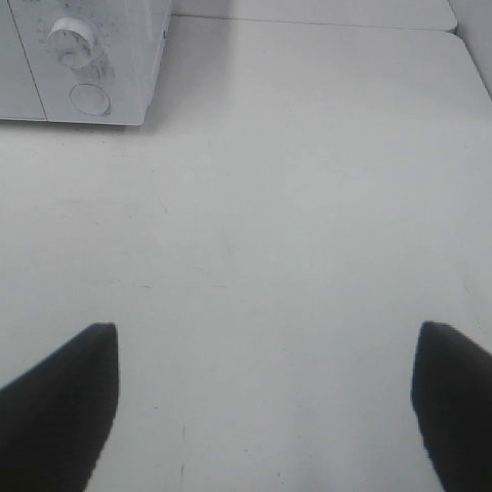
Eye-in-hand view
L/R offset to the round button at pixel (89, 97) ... 16 cm left
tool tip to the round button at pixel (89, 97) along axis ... 39 cm
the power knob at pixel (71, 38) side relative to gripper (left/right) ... left
